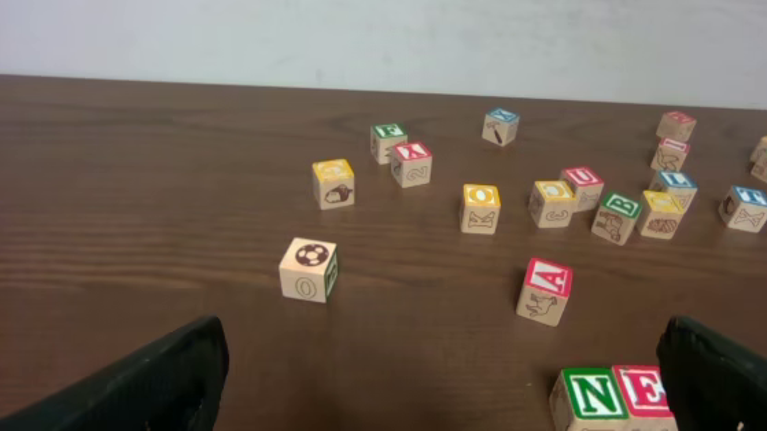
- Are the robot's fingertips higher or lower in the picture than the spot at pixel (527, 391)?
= higher
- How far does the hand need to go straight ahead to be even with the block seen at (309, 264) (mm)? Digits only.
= 165
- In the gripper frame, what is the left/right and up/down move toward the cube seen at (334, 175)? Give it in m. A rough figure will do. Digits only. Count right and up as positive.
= -0.09, -0.08
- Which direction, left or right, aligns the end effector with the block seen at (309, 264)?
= left
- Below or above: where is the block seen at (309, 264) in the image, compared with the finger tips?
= above
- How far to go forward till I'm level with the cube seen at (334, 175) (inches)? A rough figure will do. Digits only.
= 11
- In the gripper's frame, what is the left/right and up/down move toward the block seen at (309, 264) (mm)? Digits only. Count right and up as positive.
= -84, -101
